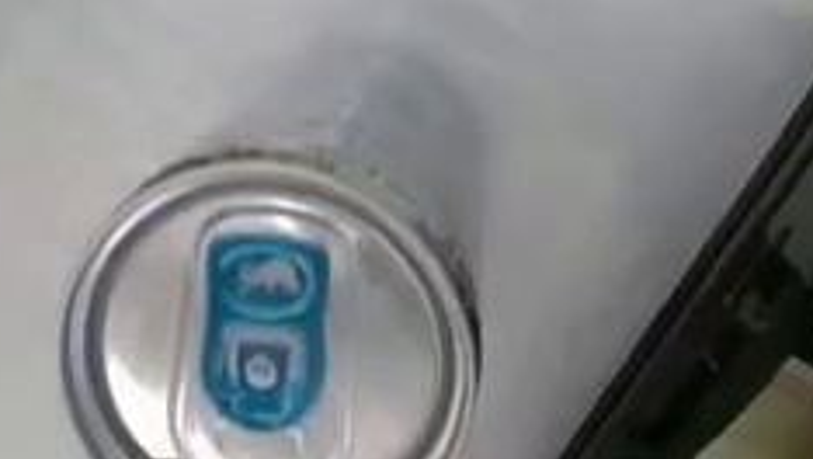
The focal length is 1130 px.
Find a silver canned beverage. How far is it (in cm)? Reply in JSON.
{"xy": [272, 314], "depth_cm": 13.3}
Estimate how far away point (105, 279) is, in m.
0.137
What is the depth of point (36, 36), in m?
0.265
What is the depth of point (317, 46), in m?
0.256
